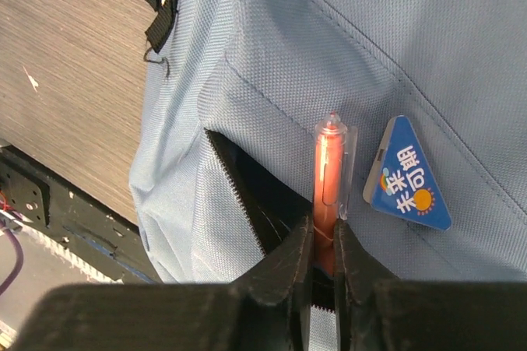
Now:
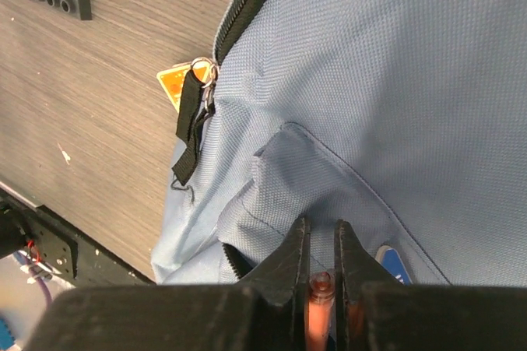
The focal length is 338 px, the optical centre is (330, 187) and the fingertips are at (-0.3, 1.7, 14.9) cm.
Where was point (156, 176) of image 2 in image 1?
[135, 97]
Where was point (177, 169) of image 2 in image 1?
[151, 33]
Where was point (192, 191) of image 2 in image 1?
[168, 65]
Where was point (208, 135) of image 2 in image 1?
out of view
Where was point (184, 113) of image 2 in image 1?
out of view
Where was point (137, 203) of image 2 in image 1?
[115, 132]
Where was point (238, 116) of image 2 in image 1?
out of view
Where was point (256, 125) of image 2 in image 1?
out of view
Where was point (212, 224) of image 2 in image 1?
[198, 105]
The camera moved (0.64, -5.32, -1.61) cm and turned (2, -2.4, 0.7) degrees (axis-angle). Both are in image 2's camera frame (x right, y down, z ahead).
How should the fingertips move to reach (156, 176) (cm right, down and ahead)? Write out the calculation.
Same point in image 1: (135, 97)
Lens distortion: small
With the camera's turn undone = (135, 97) rotated by (-2, 2.4, -0.7) degrees = (154, 114)
Parallax in y = 114 - 176 = -62 px
Pixels from centre = 114 - 187 = -73 px
Depth = (focal length · move down - pixels from centre · move ahead) / parallax = (338 · (-5.32) - (-73) · (-1.61)) / (-62) = (-1798.16 - 117.53) / (-62) = -1915.69 / (-62) = 30.9 cm
Right of the camera ≈ -16.0 cm
Down from the camera ≈ -1.1 cm
Offset = (right, down, depth) - fingertips = (-16.0, -1.1, 30.9) - (-0.3, 1.7, 14.9) = (-15.7, -2.8, 16.0) cm
Is that point where the fingertips would close? no
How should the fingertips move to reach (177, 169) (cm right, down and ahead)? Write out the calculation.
Same point in image 1: (151, 33)
Lens distortion: small
With the camera's turn undone = (151, 33) rotated by (-2, 2.4, -0.7) degrees = (169, 52)
Parallax in y = 52 - 169 = -117 px
Pixels from centre = 52 - 187 = -135 px
Depth = (focal length · move down - pixels from centre · move ahead) / parallax = (338 · (-5.32) - (-135) · (-1.61)) / (-117) = (-1798.16 - 217.35) / (-117) = -2015.51 / (-117) = 17.2 cm
Right of the camera = (x - centre x) · depth / focal length = (177 - 330) · 17.2 / 338 = -7.8 cm
Down from the camera = (y - centre y) · depth / focal length = (169 - 187) · 17.2 / 338 = -0.9 cm
Offset = (right, down, depth) - fingertips = (-7.8, -0.9, 17.2) - (-0.3, 1.7, 14.9) = (-7.5, -2.6, 2.3) cm
Is that point where the fingertips would close? no
